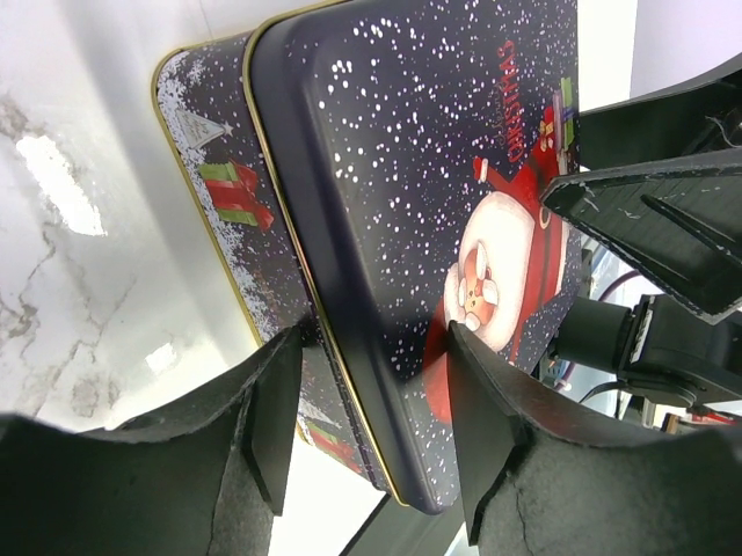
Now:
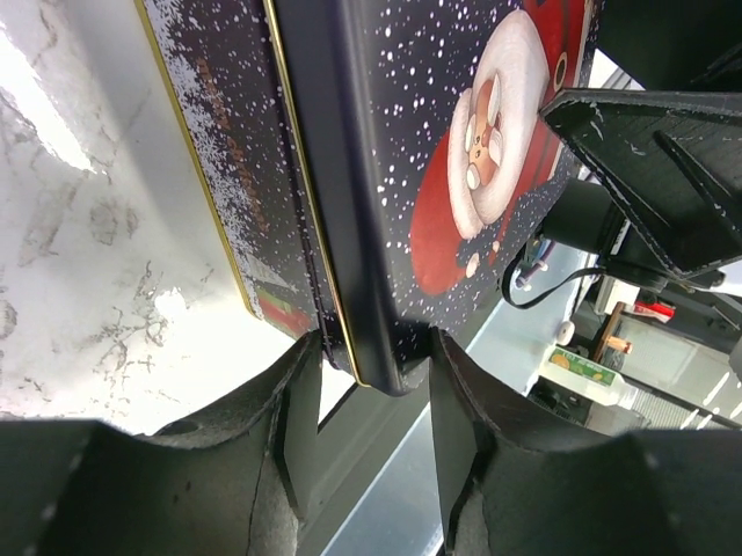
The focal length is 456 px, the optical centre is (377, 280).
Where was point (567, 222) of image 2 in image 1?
[581, 341]
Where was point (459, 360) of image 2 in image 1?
on the gripper
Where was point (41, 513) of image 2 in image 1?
on the gripper
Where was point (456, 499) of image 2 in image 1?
on the gripper
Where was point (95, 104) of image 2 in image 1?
[84, 297]
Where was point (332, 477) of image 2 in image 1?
out of view
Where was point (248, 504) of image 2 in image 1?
on the gripper
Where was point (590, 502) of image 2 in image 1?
on the gripper
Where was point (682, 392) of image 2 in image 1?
out of view
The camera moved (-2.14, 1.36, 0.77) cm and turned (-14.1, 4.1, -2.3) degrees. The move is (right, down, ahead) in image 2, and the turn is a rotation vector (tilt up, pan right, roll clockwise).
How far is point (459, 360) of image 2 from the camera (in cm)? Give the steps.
In image 1: it moves with the camera, so can't triangulate
Depth by eye ~ 10.8 cm
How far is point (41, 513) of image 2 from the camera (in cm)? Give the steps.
In image 1: it moves with the camera, so can't triangulate
Depth by eye ~ 3.0 cm
